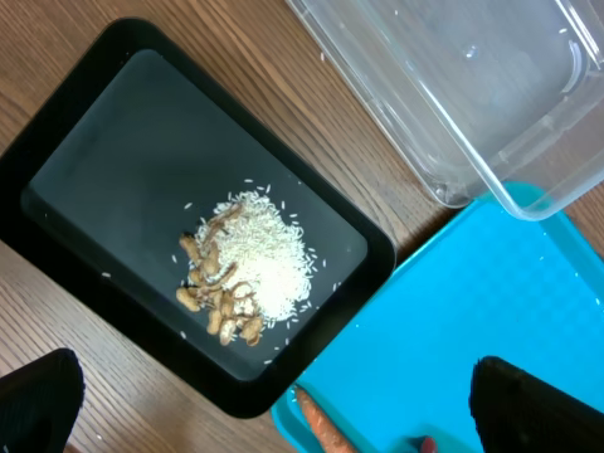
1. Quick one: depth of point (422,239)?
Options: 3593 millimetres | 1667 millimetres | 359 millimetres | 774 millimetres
359 millimetres
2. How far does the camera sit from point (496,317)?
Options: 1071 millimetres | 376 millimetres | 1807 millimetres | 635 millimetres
376 millimetres
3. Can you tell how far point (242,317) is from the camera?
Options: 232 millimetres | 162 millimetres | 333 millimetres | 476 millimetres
333 millimetres
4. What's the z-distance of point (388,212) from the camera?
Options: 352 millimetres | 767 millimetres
352 millimetres
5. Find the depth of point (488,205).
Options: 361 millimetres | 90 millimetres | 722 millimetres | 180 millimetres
361 millimetres
